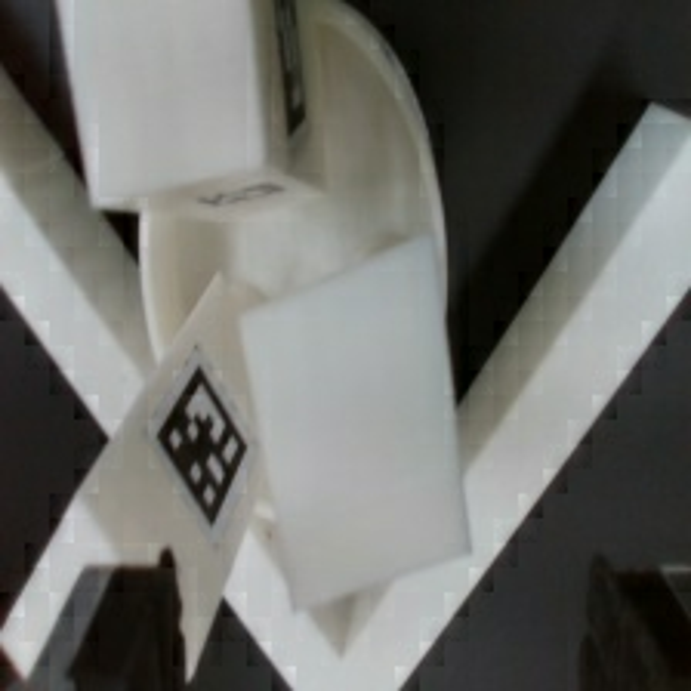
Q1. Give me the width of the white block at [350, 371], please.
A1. 0.034 m.

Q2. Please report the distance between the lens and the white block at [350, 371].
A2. 0.086 m.

